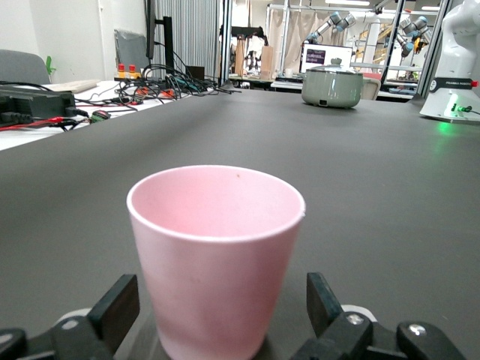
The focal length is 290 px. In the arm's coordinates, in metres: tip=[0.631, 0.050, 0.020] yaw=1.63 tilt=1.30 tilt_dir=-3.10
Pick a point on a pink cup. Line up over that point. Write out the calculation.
Pink cup: pixel (215, 228)
Spot straight below the gripper: (223, 313)
Error right in the picture: about -0.007 m
Error up in the picture: about 0.012 m
Picture right, in the arm's axes = (cos(yaw), sin(yaw)) = (cos(1.63), sin(1.63)) = (-0.059, 0.998)
Picture up, in the arm's axes = (-sin(yaw), cos(yaw)) = (-0.998, -0.059)
Move = error right * picture right + error up * picture up = -0.007 * (-0.059, 0.998) + 0.012 * (-0.998, -0.059) = (-0.012, -0.008) m
Goal = tip + move = (0.631, 0.050) + (-0.012, -0.008) = (0.619, 0.042) m
Length of the move = sqrt((-0.012)^2 + (-0.008)^2) = 0.014 m
Lined up before moving (within 0.02 m)? 0.014 < 0.02, so yes
